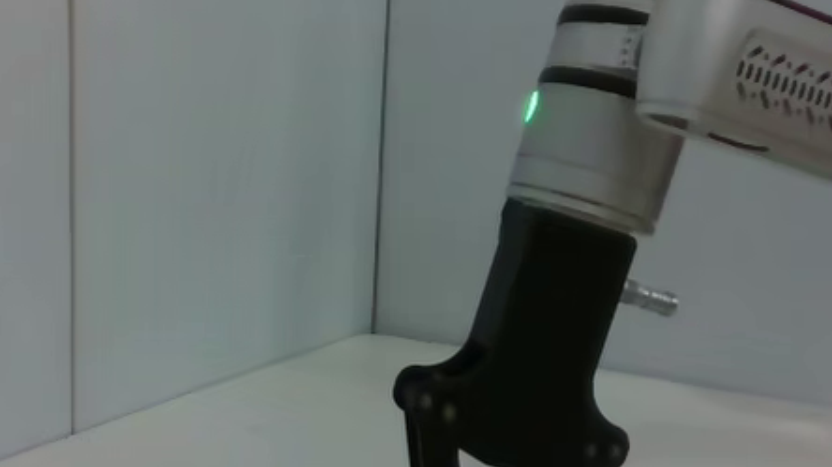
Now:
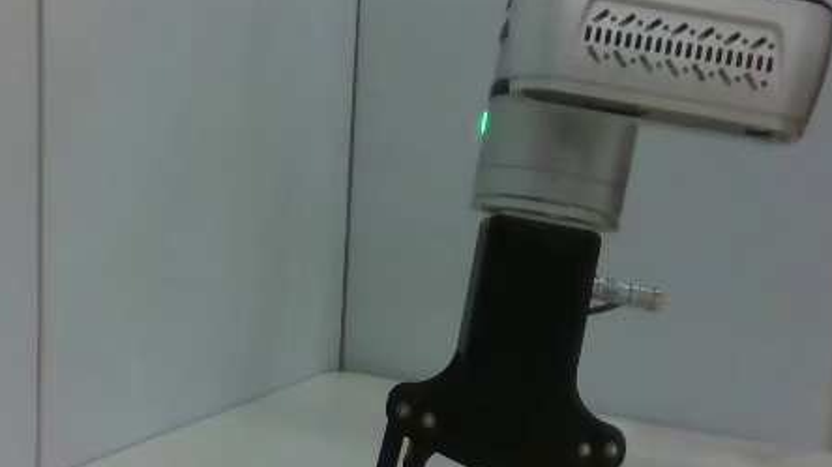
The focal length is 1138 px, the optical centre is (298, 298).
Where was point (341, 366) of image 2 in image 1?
[374, 329]
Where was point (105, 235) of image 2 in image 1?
[137, 194]
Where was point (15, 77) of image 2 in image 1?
[48, 37]
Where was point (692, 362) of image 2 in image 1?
[724, 323]
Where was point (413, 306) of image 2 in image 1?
[444, 269]
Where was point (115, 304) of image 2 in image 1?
[147, 262]
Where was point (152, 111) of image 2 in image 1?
[183, 72]
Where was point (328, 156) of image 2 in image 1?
[360, 120]
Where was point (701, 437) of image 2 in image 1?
[733, 398]
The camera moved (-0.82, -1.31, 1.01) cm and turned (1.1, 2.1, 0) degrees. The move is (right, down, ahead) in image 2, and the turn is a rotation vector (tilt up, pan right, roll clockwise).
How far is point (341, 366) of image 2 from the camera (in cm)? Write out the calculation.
Same point in image 1: (374, 329)
Lens distortion: small
Without the rotation = (374, 329) rotated by (-1.1, -2.1, 0) degrees = (332, 351)
Parallax in y = 351 - 366 = -15 px
Pixels from centre = 351 - 298 = 53 px
Depth = (focal length * move down - pixels from centre * move ahead) / parallax = (1138 * (-1.31) - 53 * 1.01) / (-15) = (-1490.78 - 53.53) / (-15) = -1544.31 / (-15) = 103.0 cm
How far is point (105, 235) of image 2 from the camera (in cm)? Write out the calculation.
Same point in image 1: (137, 194)
Lens distortion: small
Without the rotation = (137, 194) rotated by (-1.1, -2.1, 0) degrees = (95, 215)
Parallax in y = 215 - 235 = -20 px
Pixels from centre = 215 - 298 = -83 px
Depth = (focal length * move down - pixels from centre * move ahead) / parallax = (1138 * (-1.31) - (-83) * 1.01) / (-20) = (-1490.78 - (-83.83)) / (-20) = -1406.95 / (-20) = 70.3 cm
